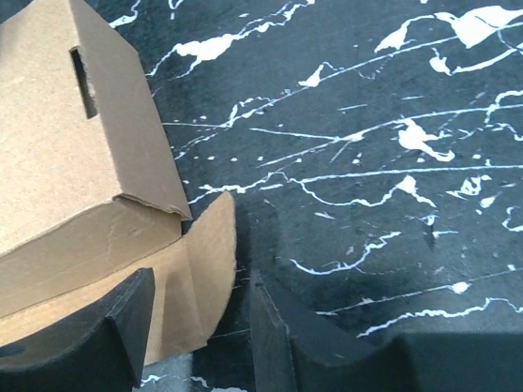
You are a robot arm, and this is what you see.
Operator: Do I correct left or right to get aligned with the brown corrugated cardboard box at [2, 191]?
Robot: left
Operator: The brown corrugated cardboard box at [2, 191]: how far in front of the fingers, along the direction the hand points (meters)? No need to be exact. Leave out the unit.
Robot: 0.02
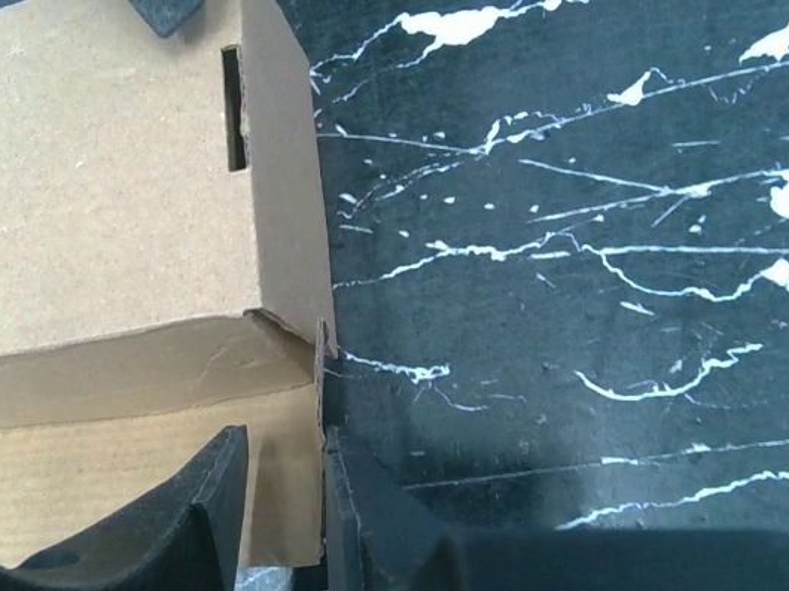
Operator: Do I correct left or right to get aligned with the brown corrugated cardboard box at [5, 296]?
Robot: left
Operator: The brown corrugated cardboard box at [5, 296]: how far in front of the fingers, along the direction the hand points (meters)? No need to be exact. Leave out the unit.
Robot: 0.02
